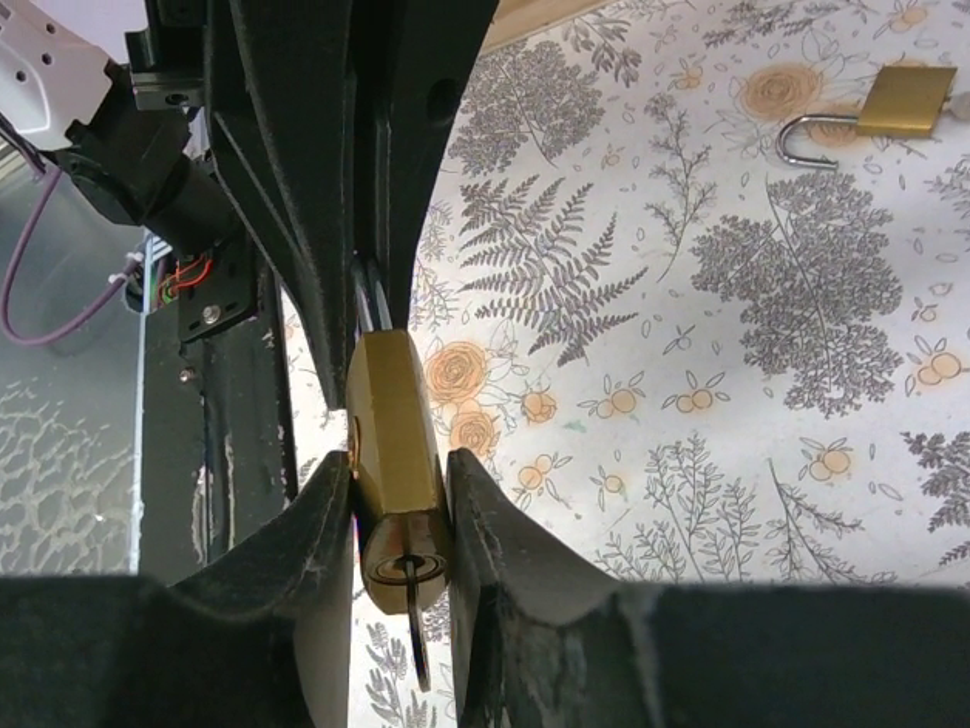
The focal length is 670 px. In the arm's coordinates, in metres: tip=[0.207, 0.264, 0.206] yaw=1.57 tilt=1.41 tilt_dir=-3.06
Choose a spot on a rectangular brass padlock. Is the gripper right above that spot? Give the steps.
Rectangular brass padlock: at (908, 91)
Where the gripper would land: (404, 460)
Error right in the image: about 0.184 m
Error up in the image: about 0.222 m
Image right, in the arm's axes = (cos(yaw), sin(yaw)) = (cos(1.57), sin(1.57)) = (0.001, 1.000)
Image up, in the arm's axes = (-sin(yaw), cos(yaw)) = (-1.000, 0.001)
Move = error right * image right + error up * image up = 0.184 * (0.001, 1.000) + 0.222 * (-1.000, 0.001) = (-0.222, 0.184) m
New position = tip + move = (0.207, 0.264) + (-0.222, 0.184) = (-0.015, 0.448) m
Length of the move = sqrt((-0.222)^2 + 0.184^2) = 0.288 m
Lined up (within 0.02 m)? 0.288 >= 0.02, so no
